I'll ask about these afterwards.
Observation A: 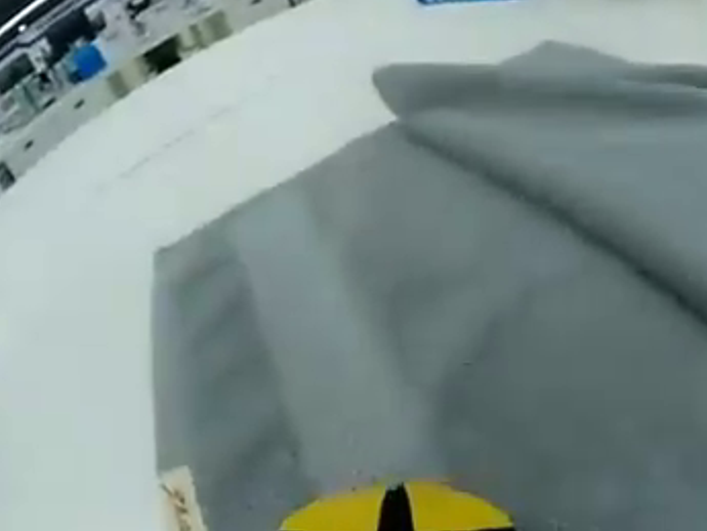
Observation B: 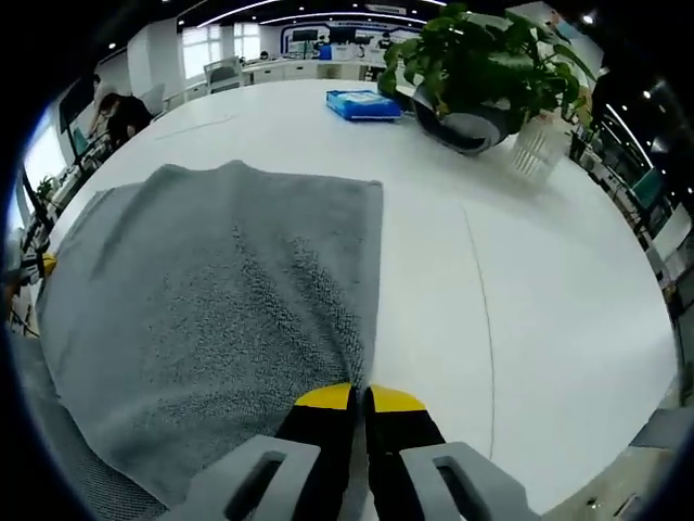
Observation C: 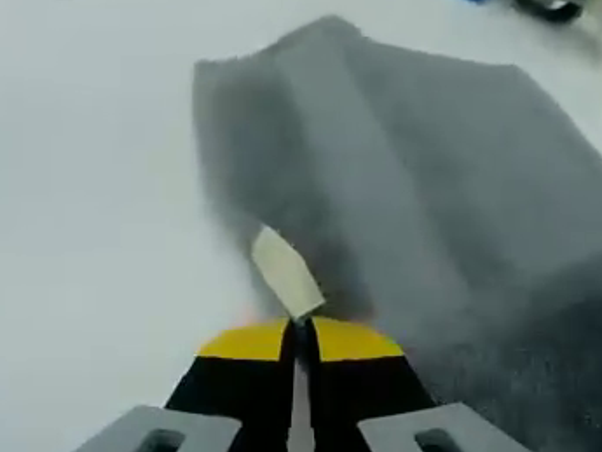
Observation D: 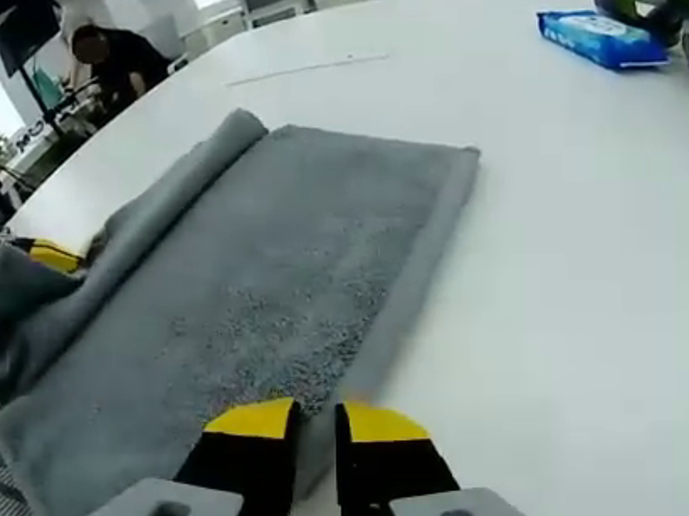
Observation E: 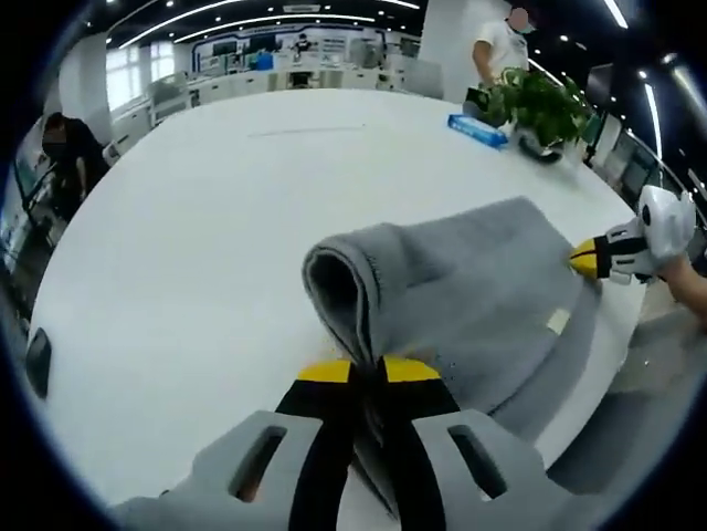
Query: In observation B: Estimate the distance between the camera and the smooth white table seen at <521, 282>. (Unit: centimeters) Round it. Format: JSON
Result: {"answer_cm": 17}
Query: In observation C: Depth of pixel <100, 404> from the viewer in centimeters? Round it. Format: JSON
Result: {"answer_cm": 11}
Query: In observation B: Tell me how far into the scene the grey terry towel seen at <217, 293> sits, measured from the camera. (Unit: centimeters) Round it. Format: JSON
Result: {"answer_cm": 13}
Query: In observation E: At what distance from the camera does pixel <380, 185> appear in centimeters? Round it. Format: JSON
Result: {"answer_cm": 28}
